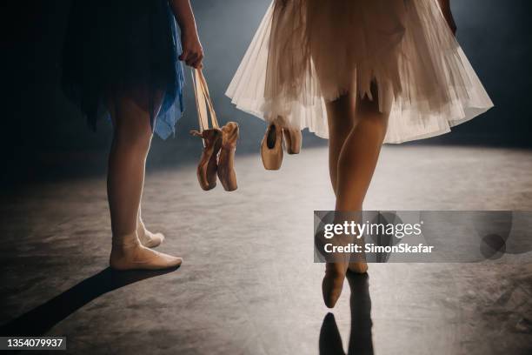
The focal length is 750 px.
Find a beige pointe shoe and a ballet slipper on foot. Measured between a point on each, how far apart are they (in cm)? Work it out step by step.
Beige pointe shoe: pixel (228, 157), depth ≈ 242.6 cm
Ballet slipper on foot: pixel (139, 256), depth ≈ 232.5 cm
Offset across the image ≈ 41.2 cm
Depth offset = 242.6 - 232.5 = 10.1 cm
Straight-line distance = √(offset across the image² + depth offset²) = √(41.2² + 10.1²) = 42.4 cm
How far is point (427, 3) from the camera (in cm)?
211.7
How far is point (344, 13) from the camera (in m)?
2.011
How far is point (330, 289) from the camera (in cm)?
194.8
